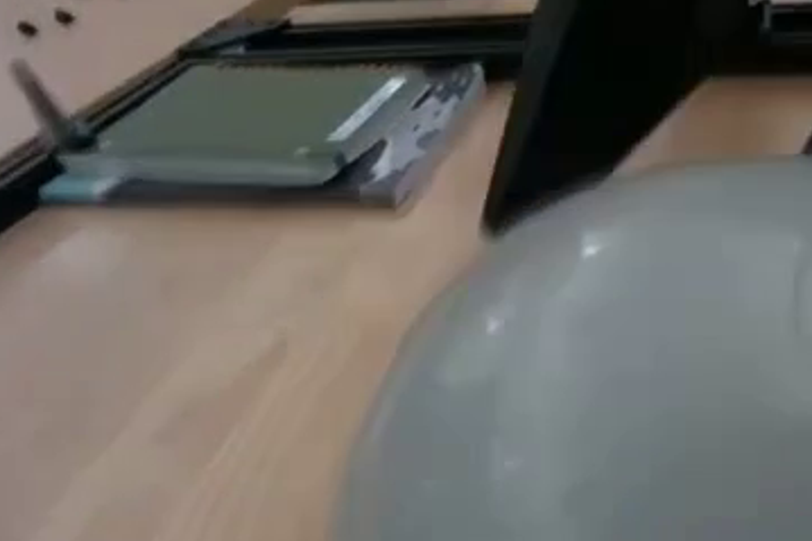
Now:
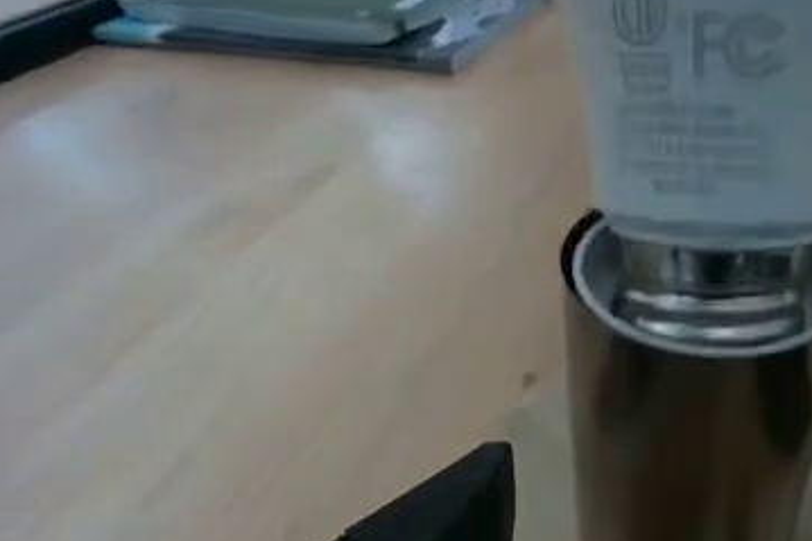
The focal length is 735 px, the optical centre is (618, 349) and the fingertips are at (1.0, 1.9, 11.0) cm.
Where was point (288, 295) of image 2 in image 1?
[256, 508]
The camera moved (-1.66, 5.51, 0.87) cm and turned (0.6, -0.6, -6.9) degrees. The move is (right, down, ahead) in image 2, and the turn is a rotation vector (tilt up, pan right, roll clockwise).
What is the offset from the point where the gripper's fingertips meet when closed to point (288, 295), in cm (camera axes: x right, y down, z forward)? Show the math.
Match in image 1: (256, 508)
Lens distortion: small
Corrected for the turn = (256, 508) rotated by (-0.6, 0.6, 6.9) degrees = (248, 471)
Shift in y = 471 - 295 = 176 px
Pixels from centre = 471 - 349 = 122 px
Depth = (focal length * move down - pixels from centre * move ahead) / shift = (735 * 5.51 - 122 * 0.87) / 176 = (4049.85 - 106.14) / 176 = 3943.71 / 176 = 22.4 cm
Right of the camera = (x - centre x) * depth / focal length = (288 - 618) * 22.4 / 735 = -10.1 cm
Down from the camera = (y - centre y) * depth / focal length = (295 - 349) * 22.4 / 735 = -1.6 cm
From the fingertips = (right, down, depth) - fingertips = (-10.1, -1.6, 22.4) - (1.0, 1.9, 11.0) = (-11.1, -3.5, 11.4) cm
Is that point where the fingertips would close? no
